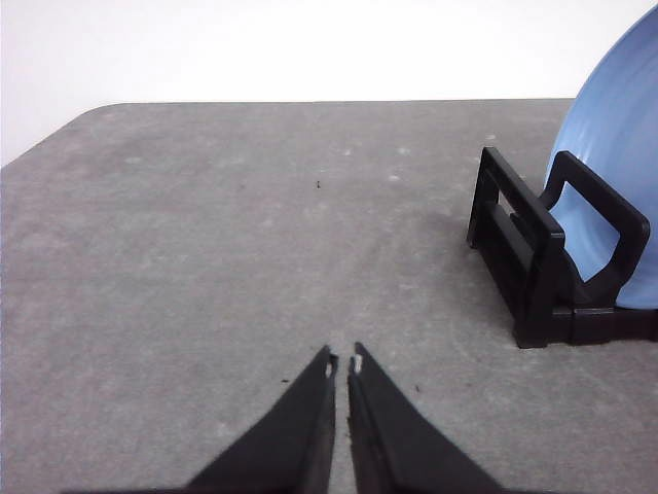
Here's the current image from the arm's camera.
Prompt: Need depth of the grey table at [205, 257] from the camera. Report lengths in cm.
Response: The camera is separated from the grey table at [205, 257] by 36 cm.

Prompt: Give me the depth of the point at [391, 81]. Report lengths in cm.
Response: In camera coordinates, the point at [391, 81] has a depth of 69 cm.

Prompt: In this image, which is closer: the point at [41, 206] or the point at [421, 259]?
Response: For the point at [41, 206] versus the point at [421, 259], closer to the camera is the point at [421, 259].

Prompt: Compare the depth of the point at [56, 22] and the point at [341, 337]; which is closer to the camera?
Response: Of the two, the point at [56, 22] and the point at [341, 337], the one nearest the camera is the point at [341, 337].

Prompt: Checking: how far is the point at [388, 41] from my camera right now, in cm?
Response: The range from the camera to the point at [388, 41] is 66 cm.

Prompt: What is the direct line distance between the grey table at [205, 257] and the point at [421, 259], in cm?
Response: From the grey table at [205, 257] to the point at [421, 259] it is 17 cm.

